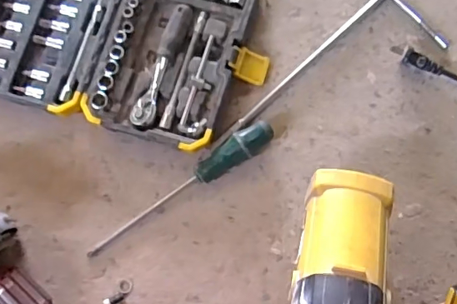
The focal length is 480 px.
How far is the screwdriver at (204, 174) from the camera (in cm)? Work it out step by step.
Edge pixels: (91, 249), (274, 134)
Actual span parallel to the image plane ≈ 23.6 cm
Span in the image = √((274 - 91)² + (249 - 134)²) = 216 px
Depth = focal length · actual span / span in the image = 480 · 23.6 / 216 = 52.4 cm
